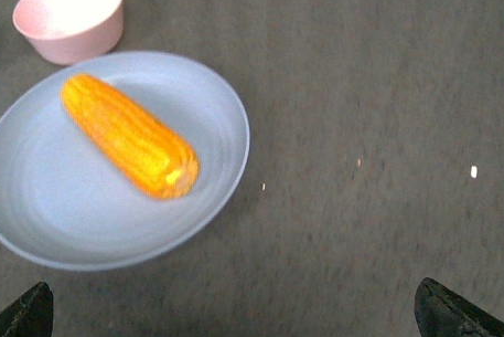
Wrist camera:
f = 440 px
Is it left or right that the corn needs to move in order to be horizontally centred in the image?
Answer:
right
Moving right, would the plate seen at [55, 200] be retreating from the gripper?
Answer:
No.
